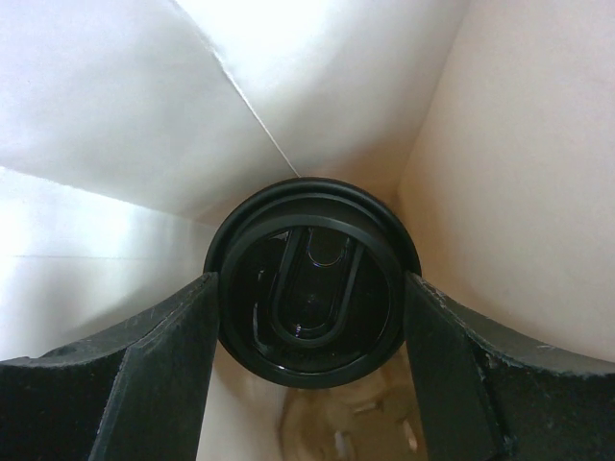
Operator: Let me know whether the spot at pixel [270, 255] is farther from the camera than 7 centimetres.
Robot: Yes
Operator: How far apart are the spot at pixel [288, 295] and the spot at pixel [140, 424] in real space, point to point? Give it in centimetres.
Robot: About 8.1 centimetres
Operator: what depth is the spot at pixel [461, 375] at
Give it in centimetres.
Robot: About 8.6 centimetres
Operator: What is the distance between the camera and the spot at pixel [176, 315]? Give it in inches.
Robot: About 3.9 inches
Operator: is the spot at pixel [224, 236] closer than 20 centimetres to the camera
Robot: Yes
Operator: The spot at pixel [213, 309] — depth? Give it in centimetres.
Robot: About 13.2 centimetres
